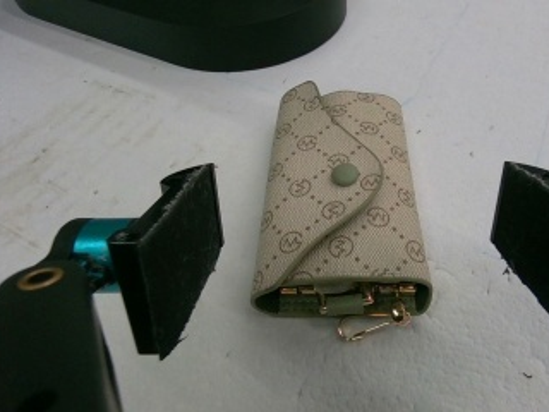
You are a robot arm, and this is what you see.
Could you tell me whether the beige patterned key case near (342, 258) would fit into a gap 0.04 m wide? Answer yes or no.
no
From this vantage point, how far off is the beige patterned key case near (342, 258)? No need to be exact. Tell me briefly.
Somewhere near 0.12 m.
